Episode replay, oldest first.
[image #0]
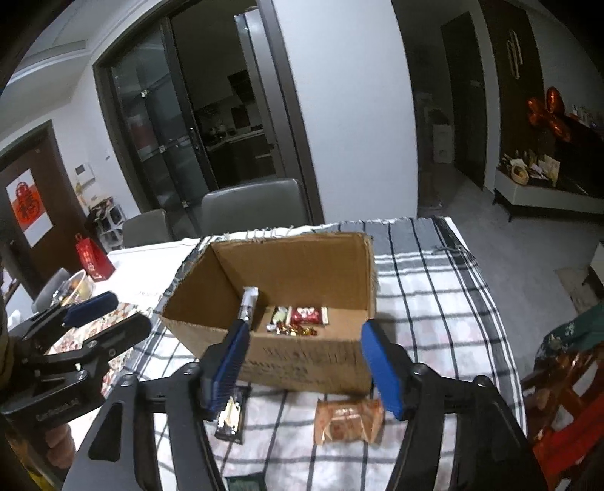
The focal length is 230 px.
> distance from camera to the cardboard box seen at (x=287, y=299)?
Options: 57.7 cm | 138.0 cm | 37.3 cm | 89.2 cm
37.3 cm
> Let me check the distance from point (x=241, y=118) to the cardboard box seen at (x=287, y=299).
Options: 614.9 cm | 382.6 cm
382.6 cm
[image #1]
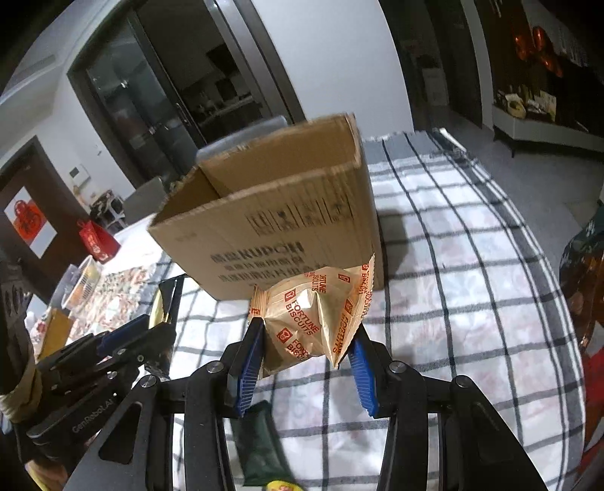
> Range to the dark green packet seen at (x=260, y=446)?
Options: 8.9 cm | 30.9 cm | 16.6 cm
16.6 cm
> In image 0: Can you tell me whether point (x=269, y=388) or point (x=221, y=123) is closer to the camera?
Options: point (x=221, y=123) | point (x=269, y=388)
point (x=269, y=388)
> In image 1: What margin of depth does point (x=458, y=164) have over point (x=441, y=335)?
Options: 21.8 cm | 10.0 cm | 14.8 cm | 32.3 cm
14.8 cm
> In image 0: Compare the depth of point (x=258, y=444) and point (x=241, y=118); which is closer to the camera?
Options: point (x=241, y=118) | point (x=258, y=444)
point (x=258, y=444)
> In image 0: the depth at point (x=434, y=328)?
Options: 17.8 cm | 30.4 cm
30.4 cm
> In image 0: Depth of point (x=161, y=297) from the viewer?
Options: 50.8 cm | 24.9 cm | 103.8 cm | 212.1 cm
50.8 cm
